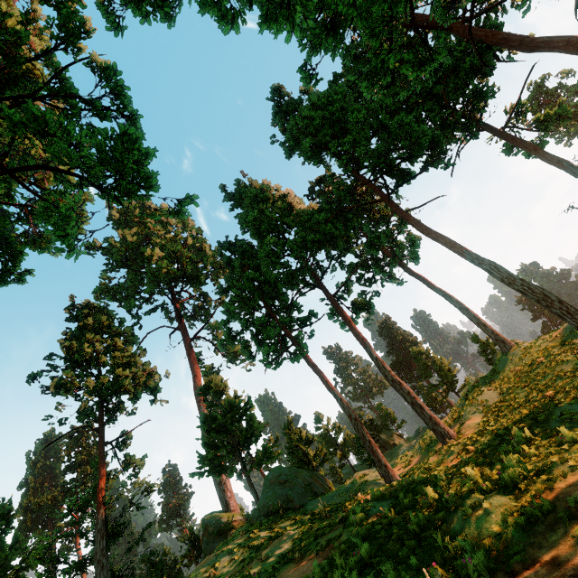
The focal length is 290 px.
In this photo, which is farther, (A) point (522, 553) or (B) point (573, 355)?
(B) point (573, 355)

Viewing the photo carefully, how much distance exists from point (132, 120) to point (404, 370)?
60.0 metres

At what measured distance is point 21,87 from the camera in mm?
14977

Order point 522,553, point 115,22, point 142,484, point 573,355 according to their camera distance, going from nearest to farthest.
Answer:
point 522,553, point 115,22, point 573,355, point 142,484

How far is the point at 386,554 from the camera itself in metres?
7.04

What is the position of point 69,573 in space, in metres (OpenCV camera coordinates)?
(-16.01, 20.83, 21.12)

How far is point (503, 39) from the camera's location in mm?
17938

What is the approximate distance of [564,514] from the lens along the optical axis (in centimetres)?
514

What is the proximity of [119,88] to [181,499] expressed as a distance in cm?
7404

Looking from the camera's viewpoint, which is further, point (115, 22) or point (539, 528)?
point (115, 22)

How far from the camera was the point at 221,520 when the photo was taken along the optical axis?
88.1ft

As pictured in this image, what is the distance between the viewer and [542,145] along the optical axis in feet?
71.4

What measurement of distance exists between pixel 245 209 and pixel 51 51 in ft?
64.3

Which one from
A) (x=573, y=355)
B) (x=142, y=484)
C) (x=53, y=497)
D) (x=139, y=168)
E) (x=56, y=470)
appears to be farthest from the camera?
(x=56, y=470)

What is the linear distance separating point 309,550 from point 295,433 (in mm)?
23099

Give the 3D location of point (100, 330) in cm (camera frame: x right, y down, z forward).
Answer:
(-2062, 450, 3164)

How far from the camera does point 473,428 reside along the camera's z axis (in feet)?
50.3

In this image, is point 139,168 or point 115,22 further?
point 115,22

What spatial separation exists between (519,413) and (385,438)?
39035 mm

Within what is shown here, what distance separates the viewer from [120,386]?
2533 centimetres

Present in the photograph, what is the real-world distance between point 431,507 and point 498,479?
6.33 ft

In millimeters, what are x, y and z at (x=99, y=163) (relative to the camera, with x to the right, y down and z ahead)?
(-5391, -3590, 8234)

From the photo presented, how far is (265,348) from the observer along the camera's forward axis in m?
17.5
